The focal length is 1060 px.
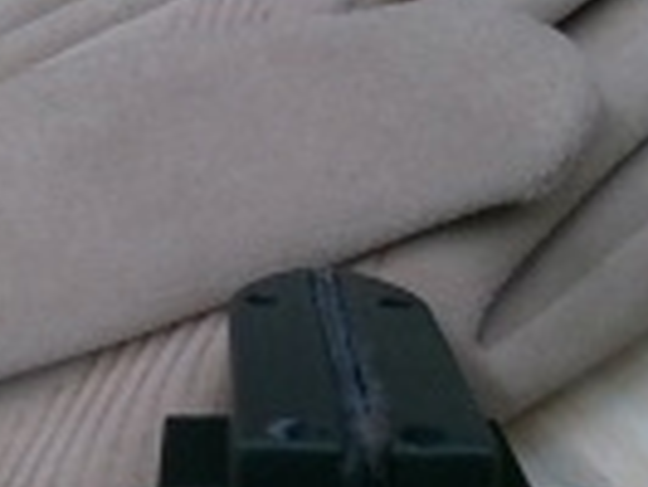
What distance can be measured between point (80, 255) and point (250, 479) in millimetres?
34

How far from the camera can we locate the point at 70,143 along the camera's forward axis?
101 millimetres

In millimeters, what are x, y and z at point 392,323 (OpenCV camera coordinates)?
(5, 7, 88)

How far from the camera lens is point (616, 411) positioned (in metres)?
0.111

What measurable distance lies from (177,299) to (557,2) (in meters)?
0.058

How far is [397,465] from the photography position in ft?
0.232

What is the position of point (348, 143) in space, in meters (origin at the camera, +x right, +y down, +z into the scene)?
(0.002, -0.009, 0.100)

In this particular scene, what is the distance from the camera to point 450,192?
9.8 centimetres

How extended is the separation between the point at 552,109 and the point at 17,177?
1.98 inches

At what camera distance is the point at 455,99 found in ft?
0.330

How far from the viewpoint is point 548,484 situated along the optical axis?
10.7 cm

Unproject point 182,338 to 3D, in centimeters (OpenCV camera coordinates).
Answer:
(-1.3, 0.9, 9.8)

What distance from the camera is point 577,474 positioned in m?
0.112

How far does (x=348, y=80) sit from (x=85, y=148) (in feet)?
0.085

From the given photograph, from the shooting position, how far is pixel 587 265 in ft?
0.341

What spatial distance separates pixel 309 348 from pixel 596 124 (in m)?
0.036

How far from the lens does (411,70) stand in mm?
102
